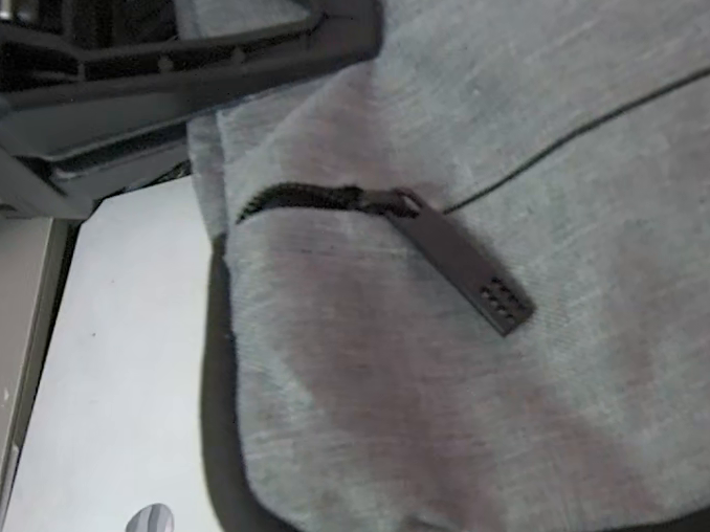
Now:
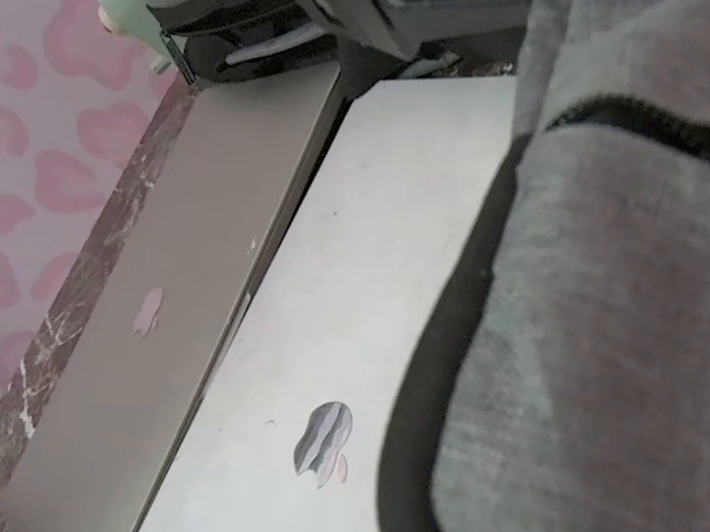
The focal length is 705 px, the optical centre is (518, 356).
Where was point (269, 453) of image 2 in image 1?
out of view
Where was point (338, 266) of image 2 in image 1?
[113, 381]
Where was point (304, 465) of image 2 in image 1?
out of view
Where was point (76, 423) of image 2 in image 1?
out of view
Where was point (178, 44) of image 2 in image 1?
out of view
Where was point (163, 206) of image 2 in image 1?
out of view
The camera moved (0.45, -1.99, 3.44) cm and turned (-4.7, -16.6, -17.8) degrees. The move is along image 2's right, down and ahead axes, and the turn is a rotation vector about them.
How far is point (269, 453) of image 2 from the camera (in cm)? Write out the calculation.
Same point in image 1: out of view, so can't triangulate
Depth by eye ≈ 29.0 cm
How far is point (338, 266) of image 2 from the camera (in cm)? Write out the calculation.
Same point in image 1: (113, 381)
Lens distortion: small
With the camera's turn undone = (113, 381) rotated by (4.7, 16.6, 17.8) degrees = (366, 241)
Parallax in x = 366 − 338 = 28 px
Pixels from centre = 366 − 518 = -152 px
Depth = (focal length × move right − pixels from centre × move ahead) / parallax = (705 × 0.45 − (-152) × 3.44) / 28 = (317.25 − (-522.88)) / 28 = 840.13 / 28 = 30.0 cm
